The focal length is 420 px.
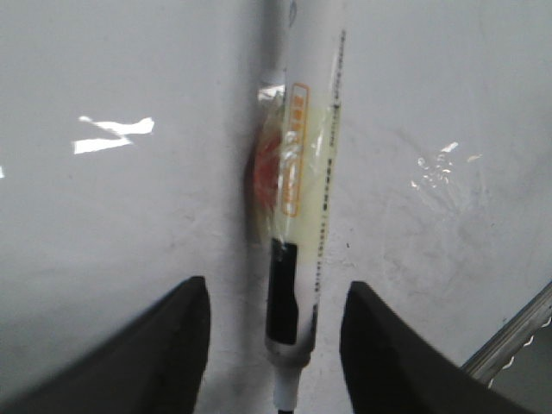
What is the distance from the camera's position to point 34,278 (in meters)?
0.100

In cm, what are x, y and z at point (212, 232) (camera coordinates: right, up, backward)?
(-1.9, -1.2, -12.4)

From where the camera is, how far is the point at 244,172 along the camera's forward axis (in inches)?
5.00

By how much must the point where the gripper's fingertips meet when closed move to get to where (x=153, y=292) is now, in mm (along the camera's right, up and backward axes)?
(-33, 5, -1)

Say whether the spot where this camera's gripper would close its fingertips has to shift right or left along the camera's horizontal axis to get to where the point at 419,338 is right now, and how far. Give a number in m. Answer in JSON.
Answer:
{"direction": "right", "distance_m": 0.029}

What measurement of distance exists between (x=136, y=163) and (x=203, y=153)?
0.018 m

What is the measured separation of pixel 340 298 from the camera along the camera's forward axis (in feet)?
0.530

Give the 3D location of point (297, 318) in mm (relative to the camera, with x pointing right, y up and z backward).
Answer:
(5, -32, -106)

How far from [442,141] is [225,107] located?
10.4cm

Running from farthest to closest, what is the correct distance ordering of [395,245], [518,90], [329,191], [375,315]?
[518,90] → [395,245] → [329,191] → [375,315]

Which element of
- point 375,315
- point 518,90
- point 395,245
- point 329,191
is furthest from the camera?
point 518,90

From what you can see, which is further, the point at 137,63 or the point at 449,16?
the point at 449,16

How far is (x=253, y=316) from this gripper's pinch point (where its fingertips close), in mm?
25

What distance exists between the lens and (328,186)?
4.21 inches

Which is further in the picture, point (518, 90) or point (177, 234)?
point (518, 90)

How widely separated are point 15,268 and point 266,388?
91 millimetres

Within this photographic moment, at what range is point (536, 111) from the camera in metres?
0.220

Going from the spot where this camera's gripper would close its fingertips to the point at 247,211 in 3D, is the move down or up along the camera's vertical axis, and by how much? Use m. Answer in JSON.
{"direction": "up", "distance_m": 0.026}

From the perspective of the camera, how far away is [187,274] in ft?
0.401

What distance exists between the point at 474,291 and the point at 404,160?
95mm

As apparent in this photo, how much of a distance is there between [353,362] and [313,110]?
61 millimetres

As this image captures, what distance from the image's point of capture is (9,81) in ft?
0.298

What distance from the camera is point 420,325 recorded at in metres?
0.196

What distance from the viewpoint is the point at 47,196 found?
3.87 inches

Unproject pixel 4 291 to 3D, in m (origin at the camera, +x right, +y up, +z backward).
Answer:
(-0.061, -0.023, -0.097)

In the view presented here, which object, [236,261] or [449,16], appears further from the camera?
[449,16]

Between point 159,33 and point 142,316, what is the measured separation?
0.074m
